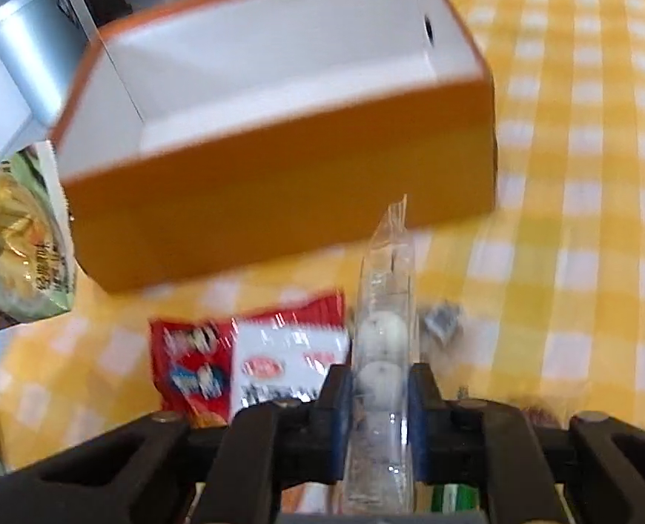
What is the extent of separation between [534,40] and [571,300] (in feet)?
0.97

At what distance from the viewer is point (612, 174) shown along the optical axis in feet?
1.19

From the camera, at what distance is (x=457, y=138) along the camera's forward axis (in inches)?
12.37

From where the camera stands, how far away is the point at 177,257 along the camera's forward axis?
1.232ft

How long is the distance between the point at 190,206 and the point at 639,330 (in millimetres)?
283

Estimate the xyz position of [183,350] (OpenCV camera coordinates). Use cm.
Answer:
(-8.1, 5.1, 31.4)

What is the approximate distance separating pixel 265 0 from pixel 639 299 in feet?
1.23

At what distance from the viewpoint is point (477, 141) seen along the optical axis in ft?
1.04

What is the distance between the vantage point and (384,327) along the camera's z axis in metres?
0.14

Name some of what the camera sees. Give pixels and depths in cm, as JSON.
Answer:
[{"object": "yellow checked tablecloth", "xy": [611, 228], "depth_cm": 33.5}, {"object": "orange box", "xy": [277, 191], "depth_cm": 33.6}, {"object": "red-and-white foil packet", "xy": [248, 362], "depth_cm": 29.8}]

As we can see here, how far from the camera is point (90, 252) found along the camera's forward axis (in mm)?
364

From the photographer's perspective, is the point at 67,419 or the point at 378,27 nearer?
the point at 67,419

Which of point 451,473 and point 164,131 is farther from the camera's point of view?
point 164,131

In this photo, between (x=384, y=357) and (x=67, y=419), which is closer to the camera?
(x=384, y=357)

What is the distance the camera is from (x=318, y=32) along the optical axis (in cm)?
46.7

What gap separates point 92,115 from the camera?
0.42 m

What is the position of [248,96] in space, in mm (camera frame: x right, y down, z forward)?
(-72, -156, 511)

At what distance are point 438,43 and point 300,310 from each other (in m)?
0.25
